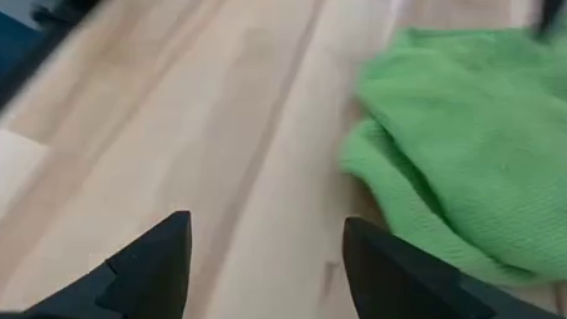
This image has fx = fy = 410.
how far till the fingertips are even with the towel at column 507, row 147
9.6 cm
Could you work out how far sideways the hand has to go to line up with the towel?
12.9 cm right
